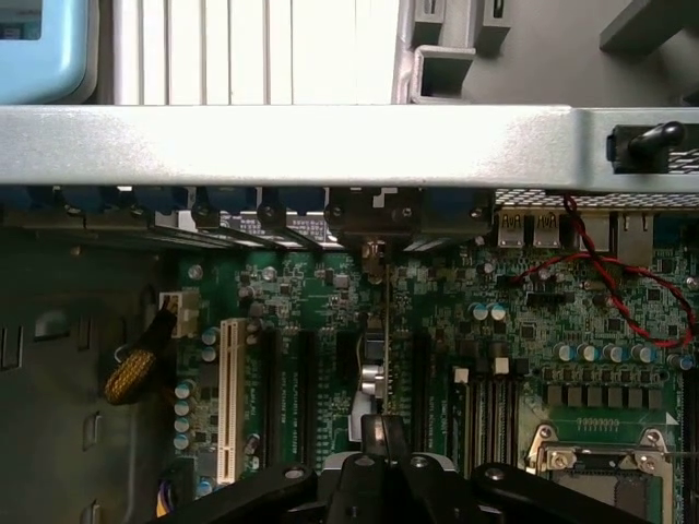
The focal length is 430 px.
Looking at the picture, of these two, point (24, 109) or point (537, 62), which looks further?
point (537, 62)

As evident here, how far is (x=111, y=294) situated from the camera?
0.19m

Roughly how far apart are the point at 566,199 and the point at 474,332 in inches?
5.07

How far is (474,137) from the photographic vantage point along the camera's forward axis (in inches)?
3.35

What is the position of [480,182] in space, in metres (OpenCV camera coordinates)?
(0.026, -0.017, 0.086)

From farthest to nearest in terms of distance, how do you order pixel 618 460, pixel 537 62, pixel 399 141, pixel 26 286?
pixel 537 62
pixel 618 460
pixel 26 286
pixel 399 141

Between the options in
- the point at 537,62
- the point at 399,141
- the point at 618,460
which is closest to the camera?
the point at 399,141

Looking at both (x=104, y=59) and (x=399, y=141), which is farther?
(x=104, y=59)

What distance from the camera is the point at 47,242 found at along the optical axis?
0.15 metres

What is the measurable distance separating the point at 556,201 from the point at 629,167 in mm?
106

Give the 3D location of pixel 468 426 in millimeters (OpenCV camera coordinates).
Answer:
(64, 86, 230)

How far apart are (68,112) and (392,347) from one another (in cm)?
18.4

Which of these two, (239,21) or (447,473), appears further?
(239,21)

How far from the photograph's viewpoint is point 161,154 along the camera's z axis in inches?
3.47

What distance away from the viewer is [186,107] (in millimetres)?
88

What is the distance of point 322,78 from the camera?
25.6 cm

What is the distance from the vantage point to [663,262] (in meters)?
0.23

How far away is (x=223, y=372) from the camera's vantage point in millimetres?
226

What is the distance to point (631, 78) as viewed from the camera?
24.4 centimetres

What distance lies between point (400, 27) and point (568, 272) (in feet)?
0.56

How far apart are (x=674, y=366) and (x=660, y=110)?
19.8cm

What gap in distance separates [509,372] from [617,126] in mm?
159

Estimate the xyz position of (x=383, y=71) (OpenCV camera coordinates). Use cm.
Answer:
(2.1, -11.6, 25.5)
